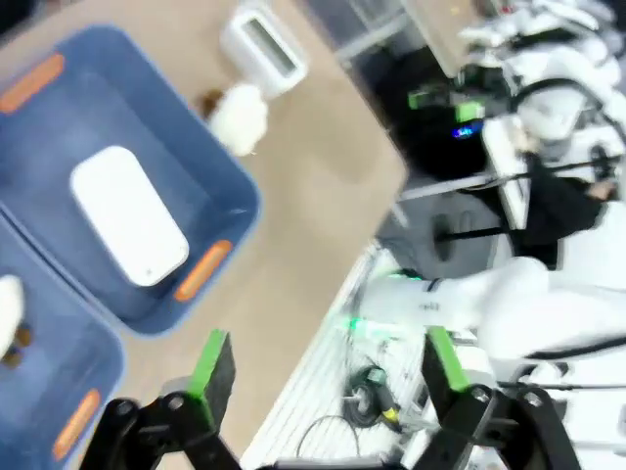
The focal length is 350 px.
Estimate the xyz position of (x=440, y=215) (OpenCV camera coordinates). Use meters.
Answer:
(0.992, -0.189, 2.626)

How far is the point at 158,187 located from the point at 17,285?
0.644 ft

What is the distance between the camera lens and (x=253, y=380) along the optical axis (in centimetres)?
44.9

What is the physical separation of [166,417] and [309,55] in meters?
0.62

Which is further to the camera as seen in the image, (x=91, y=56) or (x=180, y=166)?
(x=180, y=166)

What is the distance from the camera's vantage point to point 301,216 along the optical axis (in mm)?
535

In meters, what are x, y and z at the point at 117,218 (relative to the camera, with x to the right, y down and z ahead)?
(-0.183, -0.020, 0.300)

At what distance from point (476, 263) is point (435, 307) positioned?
2.68 m

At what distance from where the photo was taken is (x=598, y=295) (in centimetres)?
47.6

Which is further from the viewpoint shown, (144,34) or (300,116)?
(300,116)

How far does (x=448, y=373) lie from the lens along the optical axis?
0.342 ft

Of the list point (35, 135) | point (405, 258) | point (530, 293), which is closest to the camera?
point (35, 135)

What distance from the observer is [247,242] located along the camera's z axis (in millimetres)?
468

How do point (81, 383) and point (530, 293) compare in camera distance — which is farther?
point (530, 293)

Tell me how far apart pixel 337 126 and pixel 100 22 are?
1.405 feet

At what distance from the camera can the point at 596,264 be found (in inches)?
89.82

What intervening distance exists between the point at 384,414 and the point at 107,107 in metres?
0.86

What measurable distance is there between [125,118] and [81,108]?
0.06 metres

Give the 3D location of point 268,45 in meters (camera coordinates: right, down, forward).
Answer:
(-0.064, -0.283, 0.461)

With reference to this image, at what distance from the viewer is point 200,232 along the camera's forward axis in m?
0.41

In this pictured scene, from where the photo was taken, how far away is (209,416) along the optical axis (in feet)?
0.33

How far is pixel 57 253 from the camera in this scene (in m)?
0.30

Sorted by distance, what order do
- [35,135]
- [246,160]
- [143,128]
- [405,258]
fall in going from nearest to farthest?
[35,135] < [143,128] < [246,160] < [405,258]
